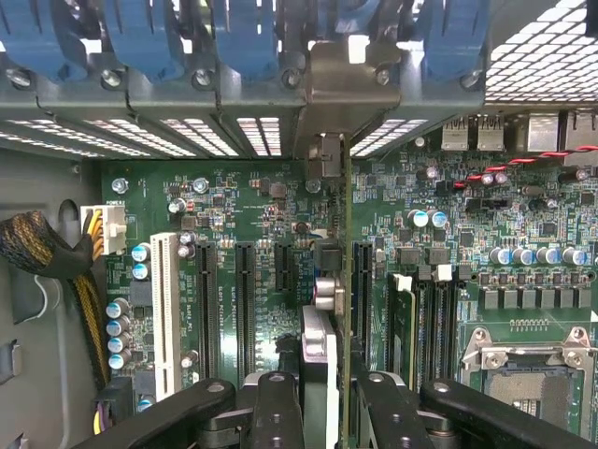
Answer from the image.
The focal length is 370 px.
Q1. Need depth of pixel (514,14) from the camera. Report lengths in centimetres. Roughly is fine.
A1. 8 centimeters

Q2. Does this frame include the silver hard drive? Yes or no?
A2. No

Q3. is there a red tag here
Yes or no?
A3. No

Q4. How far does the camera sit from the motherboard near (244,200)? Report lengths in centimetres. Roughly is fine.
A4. 19 centimeters

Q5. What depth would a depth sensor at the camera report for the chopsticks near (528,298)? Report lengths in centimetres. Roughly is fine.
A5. I don't see the chopsticks anywhere in the frame.

